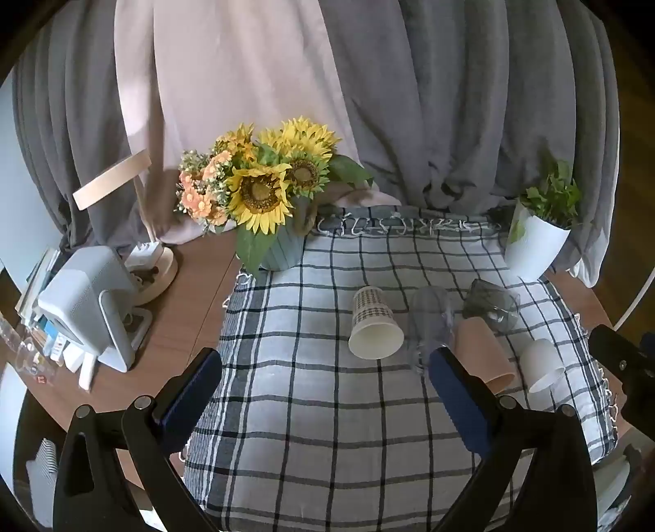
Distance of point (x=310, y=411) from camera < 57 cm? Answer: yes
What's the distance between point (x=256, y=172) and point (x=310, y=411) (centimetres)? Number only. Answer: 30.7
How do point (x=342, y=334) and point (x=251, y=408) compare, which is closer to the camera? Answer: point (x=251, y=408)
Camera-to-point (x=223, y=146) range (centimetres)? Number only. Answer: 30.5
